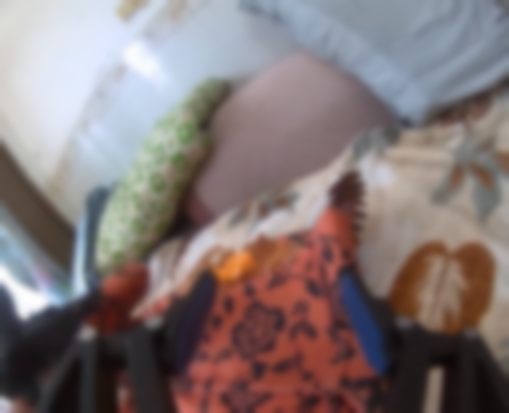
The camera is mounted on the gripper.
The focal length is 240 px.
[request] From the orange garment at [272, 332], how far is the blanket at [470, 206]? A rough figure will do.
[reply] 0.26 m
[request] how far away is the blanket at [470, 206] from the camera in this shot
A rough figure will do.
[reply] 0.18 m
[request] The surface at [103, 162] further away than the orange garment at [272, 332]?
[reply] yes
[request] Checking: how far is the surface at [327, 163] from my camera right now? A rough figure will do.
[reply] 0.46 m
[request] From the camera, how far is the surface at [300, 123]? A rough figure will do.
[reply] 0.44 m
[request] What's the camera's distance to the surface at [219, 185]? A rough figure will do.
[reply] 0.53 m
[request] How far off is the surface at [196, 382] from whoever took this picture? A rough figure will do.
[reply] 0.24 m
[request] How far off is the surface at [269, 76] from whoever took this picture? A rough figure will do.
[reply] 0.49 m
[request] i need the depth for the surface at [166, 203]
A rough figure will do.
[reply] 0.52 m
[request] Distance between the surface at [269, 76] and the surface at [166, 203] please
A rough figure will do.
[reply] 0.37 m
